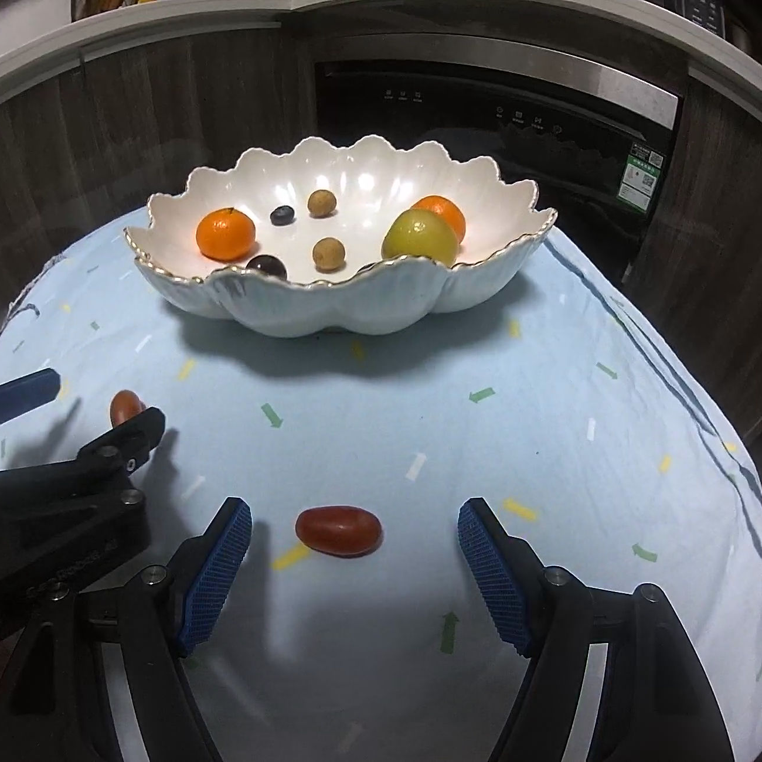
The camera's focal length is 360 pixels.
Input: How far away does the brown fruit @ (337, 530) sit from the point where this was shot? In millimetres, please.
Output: Estimated at 120 mm.
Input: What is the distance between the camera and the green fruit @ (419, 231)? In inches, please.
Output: Roughly 7.5 in.
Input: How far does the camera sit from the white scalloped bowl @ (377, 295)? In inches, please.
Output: Somewhere near 5.4 in.
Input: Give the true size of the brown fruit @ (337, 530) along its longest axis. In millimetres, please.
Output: Roughly 31 mm at its longest.
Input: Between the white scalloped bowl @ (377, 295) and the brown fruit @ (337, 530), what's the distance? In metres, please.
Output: I get 0.089 m.
